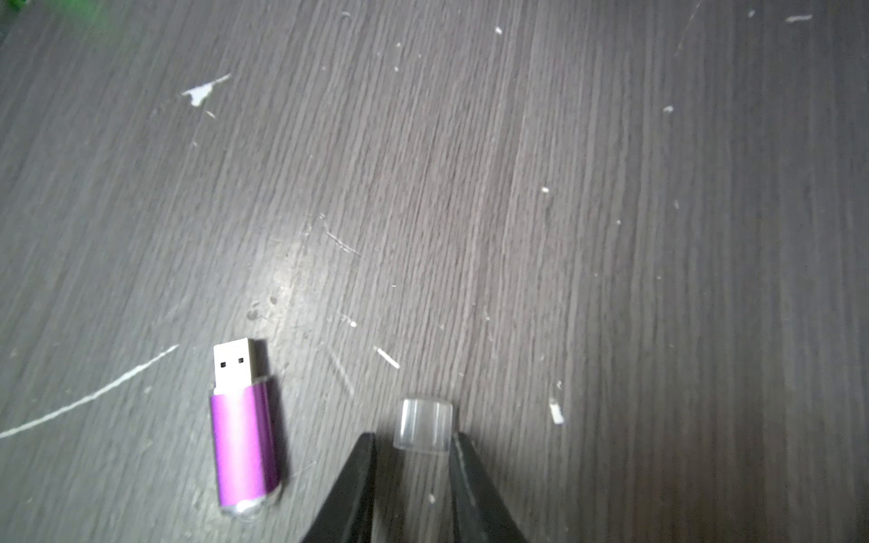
What gripper opening do I need for the purple usb drive? Answer in cm.

1.7 cm

What distance is the purple usb drive from the camera at?
(A) 9.2 cm (B) 3.9 cm (C) 2.5 cm (D) 6.0 cm

A

